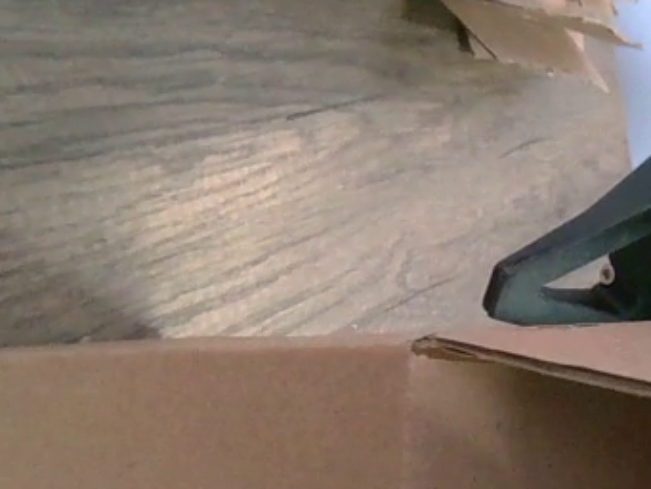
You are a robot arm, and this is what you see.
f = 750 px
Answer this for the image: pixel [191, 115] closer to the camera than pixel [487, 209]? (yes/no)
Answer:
Yes.
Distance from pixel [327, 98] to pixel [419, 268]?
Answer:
10.4 cm.
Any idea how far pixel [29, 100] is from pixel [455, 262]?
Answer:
25.1 cm.
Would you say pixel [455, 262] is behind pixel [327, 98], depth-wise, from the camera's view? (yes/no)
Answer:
Yes.
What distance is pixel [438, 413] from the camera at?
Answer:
9.4 cm.
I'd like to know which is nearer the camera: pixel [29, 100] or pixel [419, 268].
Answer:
Pixel [29, 100].
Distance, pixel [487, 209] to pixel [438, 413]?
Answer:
38.6 cm.
